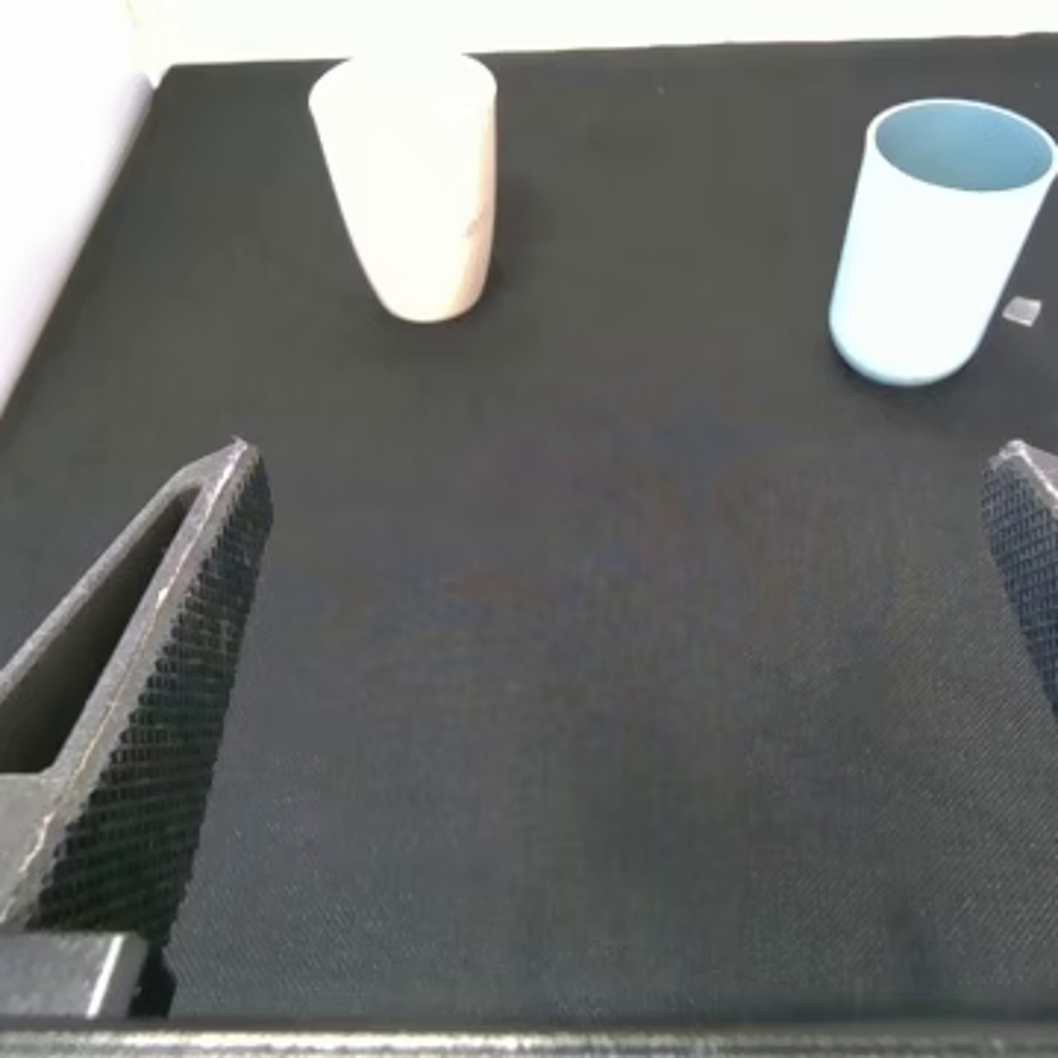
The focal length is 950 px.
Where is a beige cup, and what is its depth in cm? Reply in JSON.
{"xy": [389, 160], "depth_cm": 38.6}
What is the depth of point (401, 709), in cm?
32.7
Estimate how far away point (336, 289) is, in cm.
48.5
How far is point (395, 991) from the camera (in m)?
0.270
